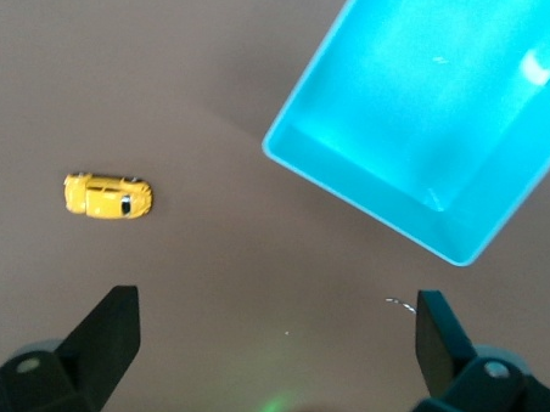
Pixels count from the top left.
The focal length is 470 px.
[request] The teal bin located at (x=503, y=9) within 30 inches of the fingers' ends? Format: JSON
[reply] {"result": true}
